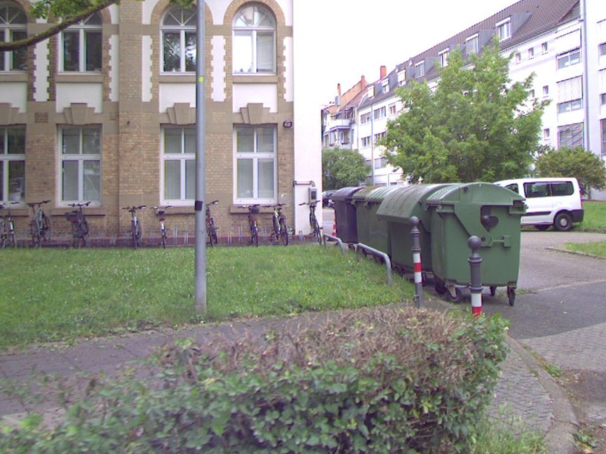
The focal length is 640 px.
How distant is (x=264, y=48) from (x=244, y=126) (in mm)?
2346

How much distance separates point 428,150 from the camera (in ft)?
109

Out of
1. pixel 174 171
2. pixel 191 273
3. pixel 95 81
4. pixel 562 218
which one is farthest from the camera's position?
pixel 562 218

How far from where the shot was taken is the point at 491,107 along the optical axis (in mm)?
32018

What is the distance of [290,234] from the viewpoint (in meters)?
18.2

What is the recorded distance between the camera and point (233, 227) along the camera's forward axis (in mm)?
18092

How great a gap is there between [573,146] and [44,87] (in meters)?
37.4

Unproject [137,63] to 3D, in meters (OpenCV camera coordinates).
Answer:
(-4.69, -4.44, 17.43)

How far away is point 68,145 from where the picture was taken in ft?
59.4

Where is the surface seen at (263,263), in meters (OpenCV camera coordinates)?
(-0.66, 0.56, 10.44)

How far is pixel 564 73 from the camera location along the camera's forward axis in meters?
45.0

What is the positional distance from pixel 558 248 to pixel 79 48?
13.5 meters

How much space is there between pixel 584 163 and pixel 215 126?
26.7m

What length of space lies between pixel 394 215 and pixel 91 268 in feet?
15.6

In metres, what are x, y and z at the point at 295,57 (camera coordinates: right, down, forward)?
(-0.20, -4.71, 18.01)

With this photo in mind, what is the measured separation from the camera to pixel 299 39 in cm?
1800

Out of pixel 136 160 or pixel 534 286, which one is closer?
pixel 534 286

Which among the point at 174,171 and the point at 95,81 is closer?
the point at 95,81

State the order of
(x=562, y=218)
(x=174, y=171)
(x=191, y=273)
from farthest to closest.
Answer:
(x=562, y=218)
(x=174, y=171)
(x=191, y=273)

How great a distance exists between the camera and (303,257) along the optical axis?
11.5 metres

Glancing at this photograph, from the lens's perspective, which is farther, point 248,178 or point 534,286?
point 248,178

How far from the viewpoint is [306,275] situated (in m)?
9.31

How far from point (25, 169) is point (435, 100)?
2590 cm
